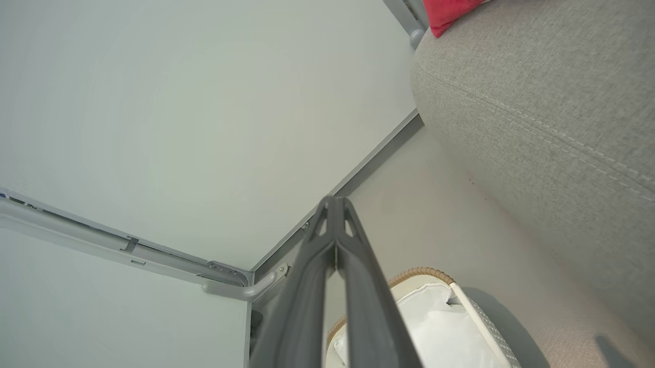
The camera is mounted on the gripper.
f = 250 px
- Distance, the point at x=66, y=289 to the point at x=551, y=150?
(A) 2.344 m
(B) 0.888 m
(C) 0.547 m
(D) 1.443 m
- B
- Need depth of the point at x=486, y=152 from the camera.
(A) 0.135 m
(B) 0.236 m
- B
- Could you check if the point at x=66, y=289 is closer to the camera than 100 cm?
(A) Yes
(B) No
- A
